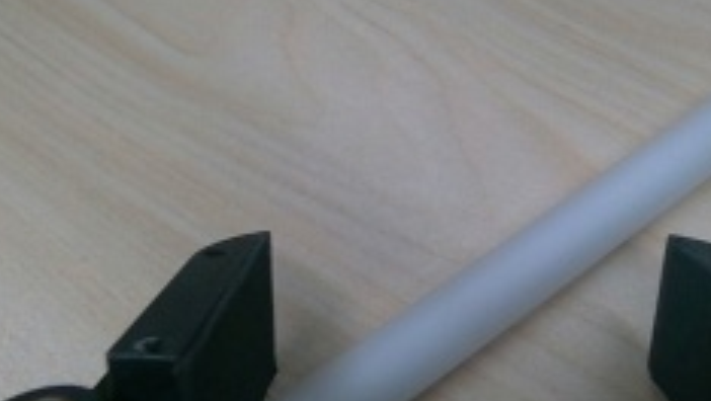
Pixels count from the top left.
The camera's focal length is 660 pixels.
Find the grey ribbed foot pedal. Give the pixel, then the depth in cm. The camera can't see the grey ribbed foot pedal from here.
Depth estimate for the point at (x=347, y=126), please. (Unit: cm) About 13.0 cm from the camera.
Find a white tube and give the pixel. (x=673, y=156)
